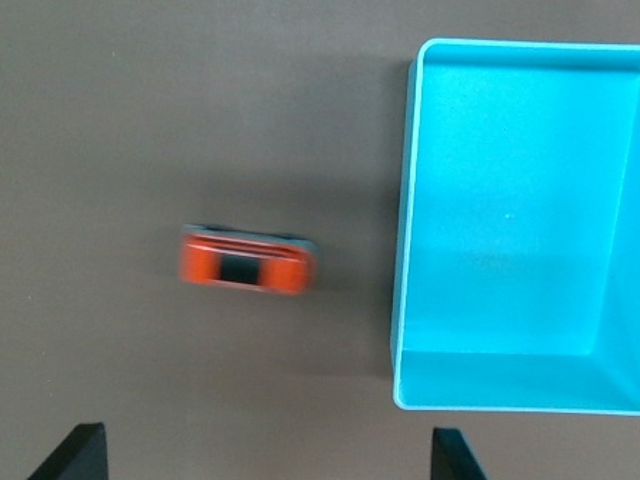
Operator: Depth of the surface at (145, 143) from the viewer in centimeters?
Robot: About 54.6 cm
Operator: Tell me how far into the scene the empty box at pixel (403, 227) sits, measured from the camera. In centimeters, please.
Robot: About 49.9 cm
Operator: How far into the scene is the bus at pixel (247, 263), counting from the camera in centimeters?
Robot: About 52.9 cm
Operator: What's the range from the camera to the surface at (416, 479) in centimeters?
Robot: About 63.8 cm
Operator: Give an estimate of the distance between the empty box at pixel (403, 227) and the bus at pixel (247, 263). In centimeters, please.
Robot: About 15.1 cm
